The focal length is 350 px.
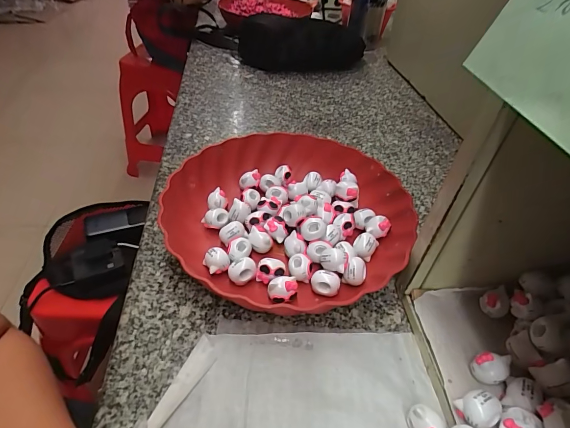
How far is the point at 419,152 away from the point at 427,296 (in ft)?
0.94

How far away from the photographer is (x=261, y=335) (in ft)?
0.93

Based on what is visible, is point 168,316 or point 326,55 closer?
point 168,316

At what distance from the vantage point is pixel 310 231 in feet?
1.10

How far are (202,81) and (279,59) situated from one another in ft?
0.64

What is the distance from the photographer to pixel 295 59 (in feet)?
2.47

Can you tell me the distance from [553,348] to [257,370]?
21.3 cm

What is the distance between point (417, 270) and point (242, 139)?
25.2cm

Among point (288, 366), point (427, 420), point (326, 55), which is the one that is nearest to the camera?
point (427, 420)

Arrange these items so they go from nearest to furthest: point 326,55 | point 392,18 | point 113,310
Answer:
point 113,310
point 326,55
point 392,18

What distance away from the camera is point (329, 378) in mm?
263

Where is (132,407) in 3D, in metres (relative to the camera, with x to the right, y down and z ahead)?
(-0.107, 0.135, 0.245)

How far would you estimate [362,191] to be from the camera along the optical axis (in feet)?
1.39

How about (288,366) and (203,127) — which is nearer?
(288,366)

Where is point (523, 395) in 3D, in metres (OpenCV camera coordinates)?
(0.158, 0.120, 0.232)

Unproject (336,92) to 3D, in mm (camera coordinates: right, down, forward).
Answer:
(98, -231, 665)

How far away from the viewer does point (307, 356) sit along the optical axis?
0.28 meters

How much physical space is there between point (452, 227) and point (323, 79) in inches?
21.12

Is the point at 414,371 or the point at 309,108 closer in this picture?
the point at 414,371

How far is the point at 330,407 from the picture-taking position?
24.8cm

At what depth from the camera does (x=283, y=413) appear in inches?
9.59

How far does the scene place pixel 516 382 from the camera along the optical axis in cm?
24.3

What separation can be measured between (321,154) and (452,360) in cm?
26.7
